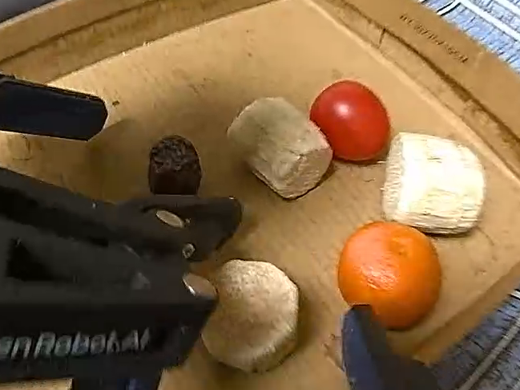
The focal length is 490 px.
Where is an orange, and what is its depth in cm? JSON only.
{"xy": [388, 274], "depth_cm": 13.7}
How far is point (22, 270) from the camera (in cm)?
7.3
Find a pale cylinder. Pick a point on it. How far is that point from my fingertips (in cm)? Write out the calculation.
Where the fingertips would meet: at (254, 323), depth ≈ 12.9 cm
Pale cylinder: at (251, 315), depth ≈ 13.2 cm
Ahead = object depth - fingertip depth = 13.2 - 12.9 = 0.3 cm
Right of the fingertips ≈ -0.1 cm
Down from the fingertips ≈ -0.1 cm
Distance = √(ahead² + right² + down²) = √(0.3² + (-0.1)² + (-0.1)²) = 0.3 cm
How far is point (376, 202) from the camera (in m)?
0.181
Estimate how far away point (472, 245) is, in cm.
17.1
